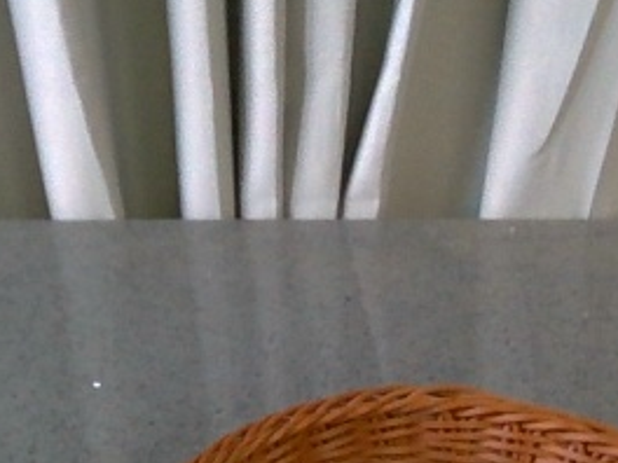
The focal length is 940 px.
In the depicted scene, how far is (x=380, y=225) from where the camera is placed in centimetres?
68.2

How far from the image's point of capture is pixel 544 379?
1.682 feet

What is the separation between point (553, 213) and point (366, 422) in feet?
1.12

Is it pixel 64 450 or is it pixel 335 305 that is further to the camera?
pixel 335 305

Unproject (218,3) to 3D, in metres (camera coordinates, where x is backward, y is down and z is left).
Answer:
(-0.618, -0.146, 0.058)

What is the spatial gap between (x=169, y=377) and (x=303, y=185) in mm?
205

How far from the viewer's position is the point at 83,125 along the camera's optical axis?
0.66 meters

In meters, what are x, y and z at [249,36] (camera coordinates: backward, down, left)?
(-0.621, -0.125, 0.039)

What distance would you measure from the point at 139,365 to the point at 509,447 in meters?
0.23

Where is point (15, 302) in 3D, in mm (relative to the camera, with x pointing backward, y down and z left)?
(-588, 46, 187)

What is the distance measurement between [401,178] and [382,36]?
0.10 metres

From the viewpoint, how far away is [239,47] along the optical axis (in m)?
0.64

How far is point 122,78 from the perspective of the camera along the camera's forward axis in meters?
0.67

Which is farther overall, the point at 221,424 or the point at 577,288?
the point at 577,288

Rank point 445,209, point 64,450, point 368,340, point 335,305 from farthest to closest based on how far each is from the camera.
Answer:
point 445,209 > point 335,305 > point 368,340 > point 64,450

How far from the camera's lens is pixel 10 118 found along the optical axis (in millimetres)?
693

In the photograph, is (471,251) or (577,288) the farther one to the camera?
(471,251)

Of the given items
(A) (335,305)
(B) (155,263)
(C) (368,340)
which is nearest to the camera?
(C) (368,340)

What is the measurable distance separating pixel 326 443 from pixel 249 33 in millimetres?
326

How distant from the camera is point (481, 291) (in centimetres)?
59.9

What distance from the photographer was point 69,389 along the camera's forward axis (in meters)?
0.51

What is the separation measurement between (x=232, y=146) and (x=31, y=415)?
0.860 ft

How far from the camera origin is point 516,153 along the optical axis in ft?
2.13
